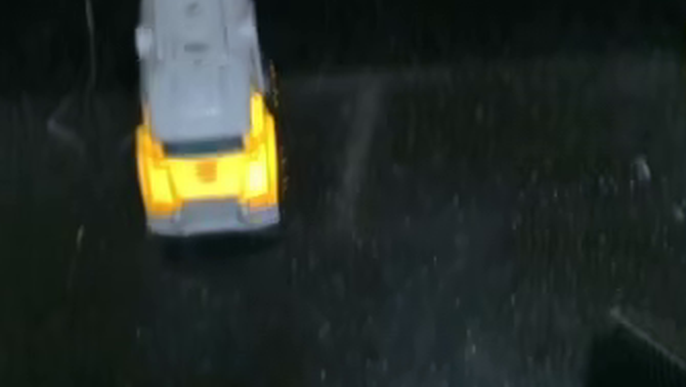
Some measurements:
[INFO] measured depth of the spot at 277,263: 298 millimetres
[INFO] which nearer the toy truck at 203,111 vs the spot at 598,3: The toy truck at 203,111
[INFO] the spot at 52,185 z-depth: 299 millimetres
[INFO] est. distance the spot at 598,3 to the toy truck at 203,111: 249 millimetres
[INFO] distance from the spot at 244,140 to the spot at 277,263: 71 millimetres
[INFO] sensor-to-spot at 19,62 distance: 325 millimetres
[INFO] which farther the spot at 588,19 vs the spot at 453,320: The spot at 588,19
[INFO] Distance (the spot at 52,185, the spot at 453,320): 192 millimetres
